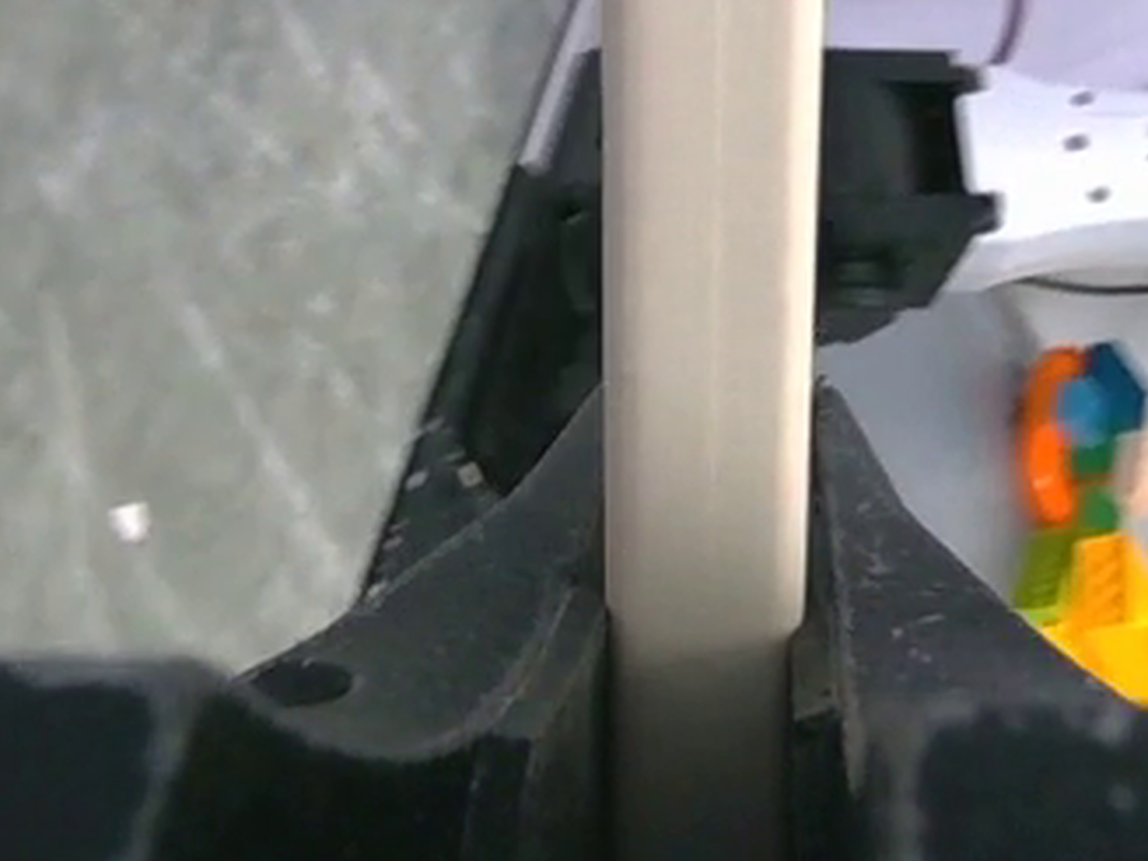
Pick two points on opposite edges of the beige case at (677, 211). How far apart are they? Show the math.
Real size ≈ 1.1 cm
Edge pixels: (603, 211), (813, 211)
Size in the image = 813 − 603 = 210 px
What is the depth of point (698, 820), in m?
0.084
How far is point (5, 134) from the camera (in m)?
0.350
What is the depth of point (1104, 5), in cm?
79.0
